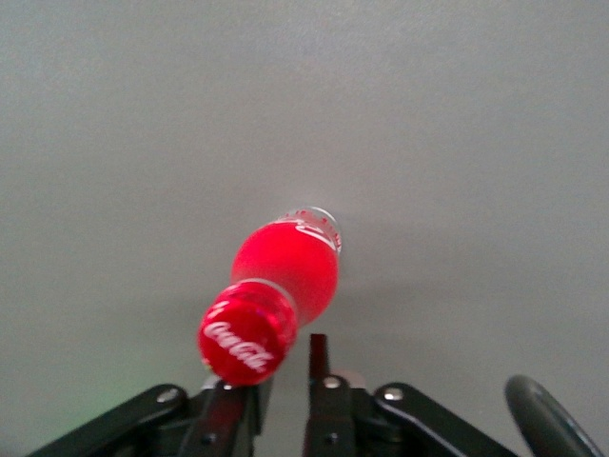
Along the camera's viewing axis, the point at x=286, y=71 is 0.268 meters out.
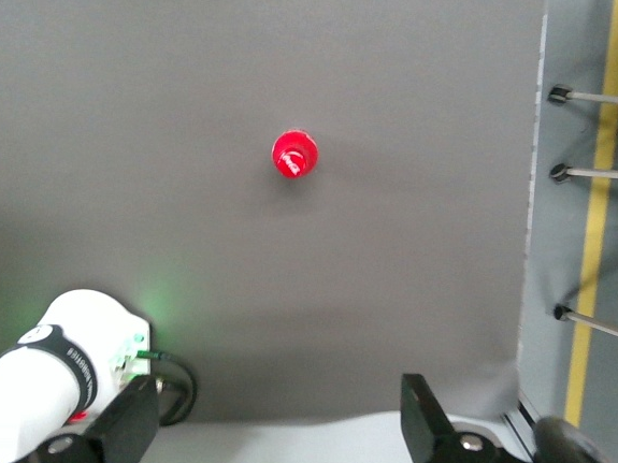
Along the camera's viewing axis, the point at x=472, y=260 is 0.624 meters out.
